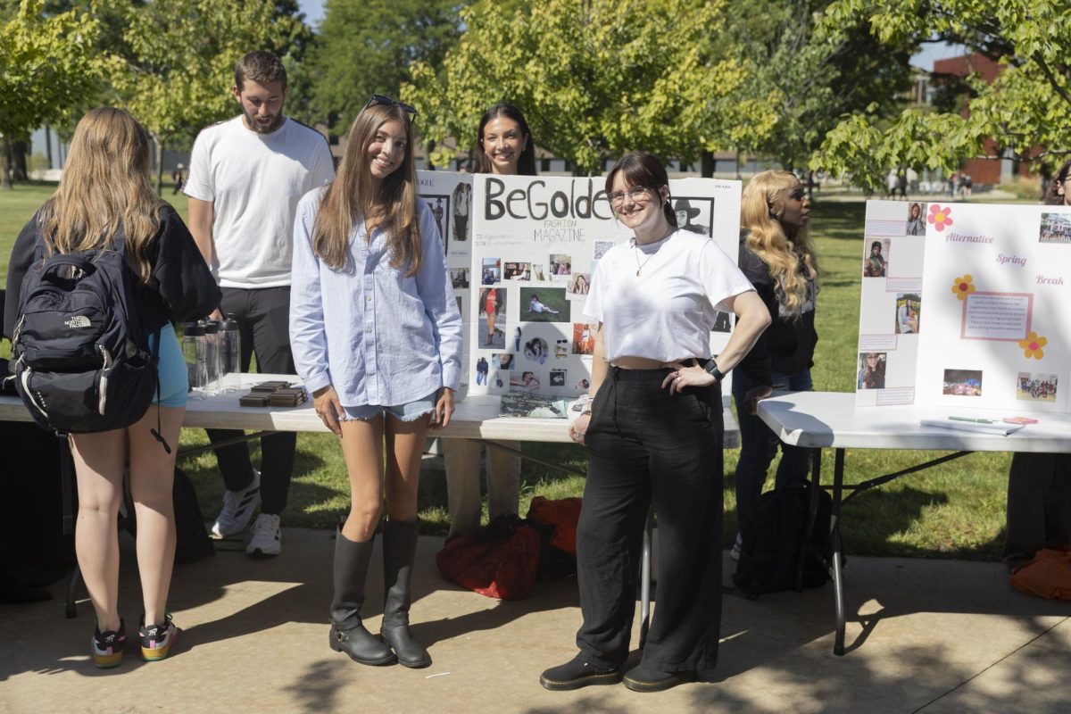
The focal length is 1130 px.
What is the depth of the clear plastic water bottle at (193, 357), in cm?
460.9
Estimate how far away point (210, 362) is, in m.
4.641
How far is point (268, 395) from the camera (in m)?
4.363
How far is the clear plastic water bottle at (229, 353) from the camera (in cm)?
486.3
